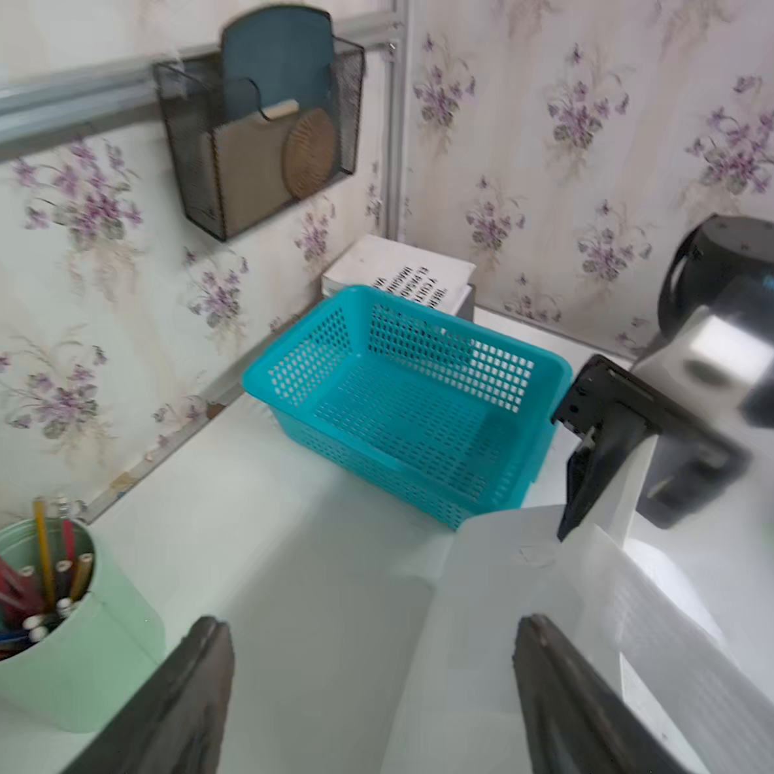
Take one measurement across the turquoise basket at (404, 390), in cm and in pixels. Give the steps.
True span ≈ 35.8 cm
Edges: (295, 325), (541, 462)
Span in the image = sqrt((541 - 295)^2 + (462 - 325)^2) = 282 px
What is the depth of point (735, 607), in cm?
46.4
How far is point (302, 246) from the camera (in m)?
0.76
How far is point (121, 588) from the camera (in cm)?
35.3
